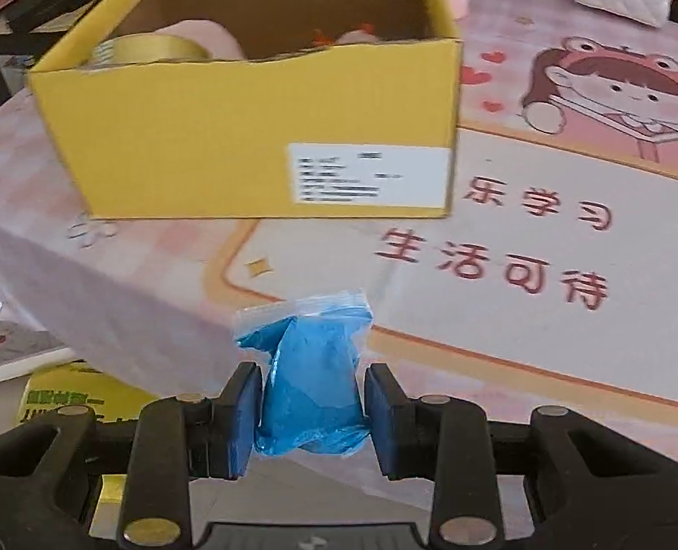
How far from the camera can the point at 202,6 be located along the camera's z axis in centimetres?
42.1

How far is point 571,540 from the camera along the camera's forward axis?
5.5 centimetres

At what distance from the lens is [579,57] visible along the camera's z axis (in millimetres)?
456

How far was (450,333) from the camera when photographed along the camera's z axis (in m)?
0.27

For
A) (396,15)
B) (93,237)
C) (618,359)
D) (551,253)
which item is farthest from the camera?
(396,15)

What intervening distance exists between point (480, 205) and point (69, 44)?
0.920 feet

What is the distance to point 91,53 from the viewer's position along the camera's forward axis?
308 millimetres

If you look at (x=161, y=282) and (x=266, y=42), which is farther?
(x=266, y=42)

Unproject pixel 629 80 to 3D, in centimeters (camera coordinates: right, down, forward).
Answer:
(27.6, -17.8, 42.8)

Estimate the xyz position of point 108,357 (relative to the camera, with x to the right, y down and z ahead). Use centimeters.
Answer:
(-19.2, 7.1, 41.8)

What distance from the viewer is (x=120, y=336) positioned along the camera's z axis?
1.203ft

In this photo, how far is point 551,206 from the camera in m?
0.32

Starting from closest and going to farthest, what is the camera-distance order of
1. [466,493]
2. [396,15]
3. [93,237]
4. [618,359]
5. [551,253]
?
[466,493], [618,359], [551,253], [93,237], [396,15]

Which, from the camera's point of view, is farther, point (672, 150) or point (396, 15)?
point (396, 15)

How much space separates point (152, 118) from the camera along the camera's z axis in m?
0.27

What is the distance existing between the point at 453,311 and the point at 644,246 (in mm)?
137

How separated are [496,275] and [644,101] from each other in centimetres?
26.5

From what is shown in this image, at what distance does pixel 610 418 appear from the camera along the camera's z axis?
0.23m

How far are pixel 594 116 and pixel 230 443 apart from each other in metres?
0.41

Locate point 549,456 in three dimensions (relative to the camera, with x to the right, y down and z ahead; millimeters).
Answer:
(33, 29, 76)

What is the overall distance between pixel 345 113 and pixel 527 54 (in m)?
0.29

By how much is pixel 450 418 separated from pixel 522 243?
0.783 feet

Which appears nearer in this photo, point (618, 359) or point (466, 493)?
point (466, 493)
